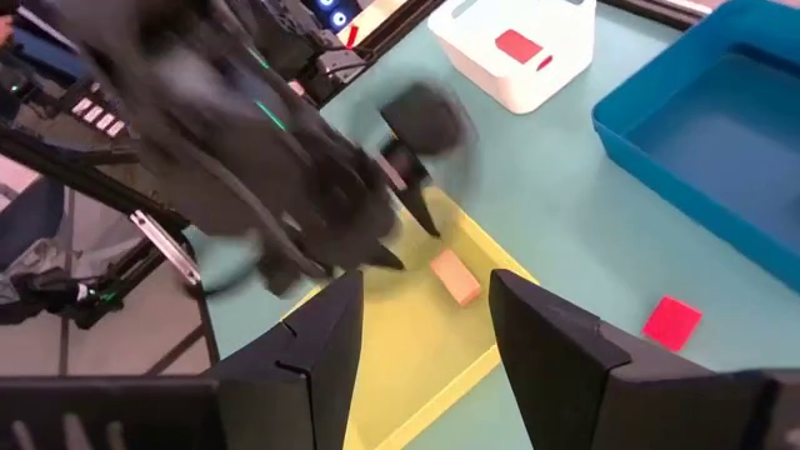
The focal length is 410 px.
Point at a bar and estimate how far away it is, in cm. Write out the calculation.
Position in the image: (455, 278)
Edges: (438, 256), (473, 298)
Size in pixels = sqrt((473 - 438)^2 + (298 - 256)^2) = 55 px
True size ≈ 6.4 cm
Distance = focal length * true size / size in pixels = 410 * 6.4 / 55 = 47.7 cm
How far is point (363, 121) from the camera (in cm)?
66.9
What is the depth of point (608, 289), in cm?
39.3
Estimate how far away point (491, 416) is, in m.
0.390
